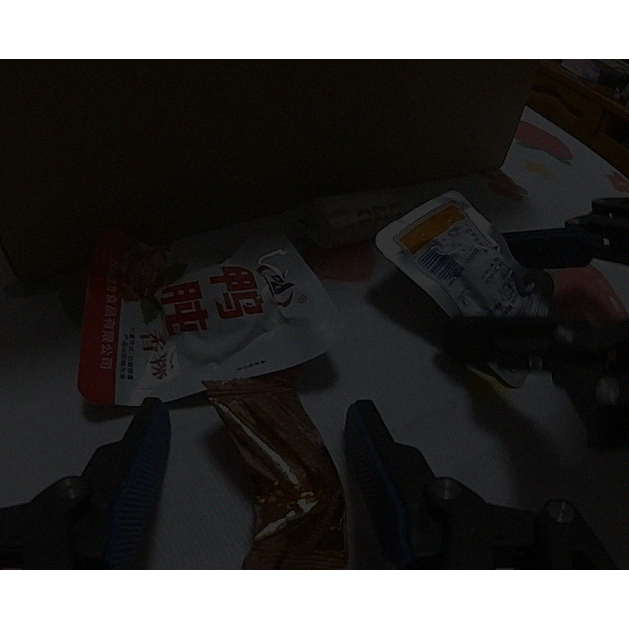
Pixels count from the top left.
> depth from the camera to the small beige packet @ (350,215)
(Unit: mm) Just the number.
179
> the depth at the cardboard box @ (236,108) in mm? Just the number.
138
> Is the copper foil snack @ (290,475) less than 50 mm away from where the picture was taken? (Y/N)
N
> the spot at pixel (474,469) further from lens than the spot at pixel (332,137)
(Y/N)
N
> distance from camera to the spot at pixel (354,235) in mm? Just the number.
180
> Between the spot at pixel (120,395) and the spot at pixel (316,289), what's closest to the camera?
spot at pixel (120,395)
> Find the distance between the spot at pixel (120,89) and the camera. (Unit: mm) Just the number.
109
